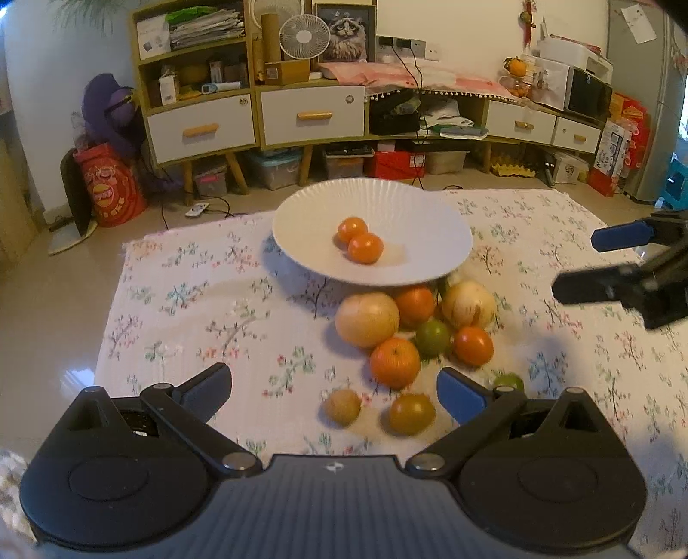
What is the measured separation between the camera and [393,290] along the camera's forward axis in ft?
0.892

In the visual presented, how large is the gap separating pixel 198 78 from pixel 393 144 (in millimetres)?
782

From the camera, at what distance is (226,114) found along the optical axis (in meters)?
0.890

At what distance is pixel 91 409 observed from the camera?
6.9 cm

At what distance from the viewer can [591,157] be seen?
1303 mm

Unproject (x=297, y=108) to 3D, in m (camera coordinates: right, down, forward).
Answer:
(-0.122, -0.622, 0.941)

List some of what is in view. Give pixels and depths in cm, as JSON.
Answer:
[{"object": "green fruit", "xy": [432, 337], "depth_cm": 24.4}, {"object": "white ribbed plate", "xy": [423, 240], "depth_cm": 34.5}, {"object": "yellow-green fruit", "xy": [412, 413], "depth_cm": 19.5}, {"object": "large pale yellow fruit", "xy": [367, 319], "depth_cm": 23.5}, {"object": "small brown fruit", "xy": [341, 406], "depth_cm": 20.1}, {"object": "larger orange", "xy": [395, 362], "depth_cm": 22.0}]

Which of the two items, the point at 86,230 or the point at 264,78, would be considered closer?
the point at 264,78

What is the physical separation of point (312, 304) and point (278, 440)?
0.433 feet

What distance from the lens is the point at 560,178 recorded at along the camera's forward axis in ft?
4.327

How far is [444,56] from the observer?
3.630ft

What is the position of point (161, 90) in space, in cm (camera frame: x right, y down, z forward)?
(-56.5, -67.0, 77.9)

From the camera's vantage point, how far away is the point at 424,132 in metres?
1.079

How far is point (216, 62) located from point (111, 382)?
3.713ft

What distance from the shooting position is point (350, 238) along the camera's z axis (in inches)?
13.02

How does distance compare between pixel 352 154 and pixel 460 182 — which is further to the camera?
pixel 460 182

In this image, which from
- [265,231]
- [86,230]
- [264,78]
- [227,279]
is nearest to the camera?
[227,279]

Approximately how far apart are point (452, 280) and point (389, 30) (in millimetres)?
1290
